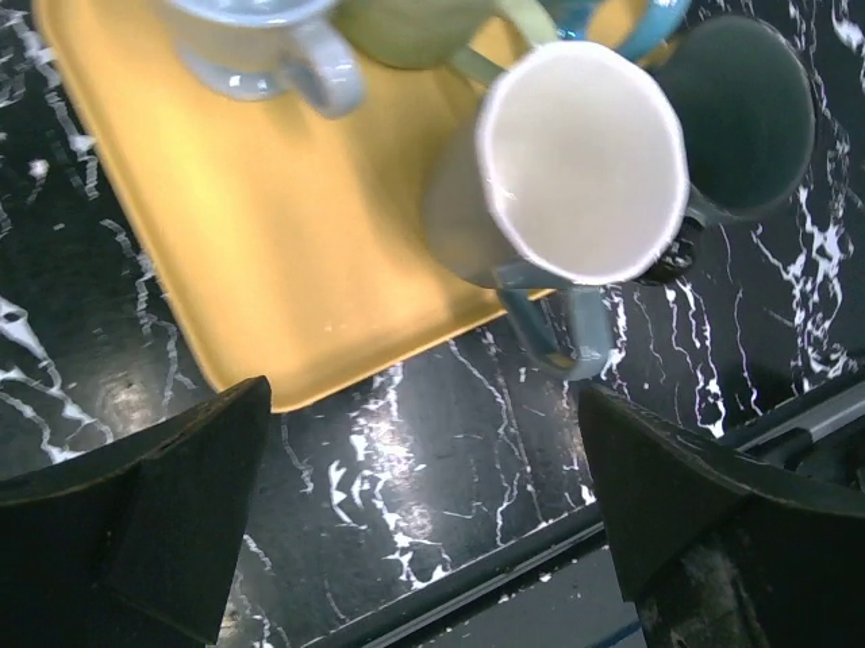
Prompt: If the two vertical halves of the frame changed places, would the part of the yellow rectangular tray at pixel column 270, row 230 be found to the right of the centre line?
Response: yes

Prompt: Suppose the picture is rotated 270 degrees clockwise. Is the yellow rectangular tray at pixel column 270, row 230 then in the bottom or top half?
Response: bottom

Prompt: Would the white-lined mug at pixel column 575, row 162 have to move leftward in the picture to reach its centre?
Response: yes

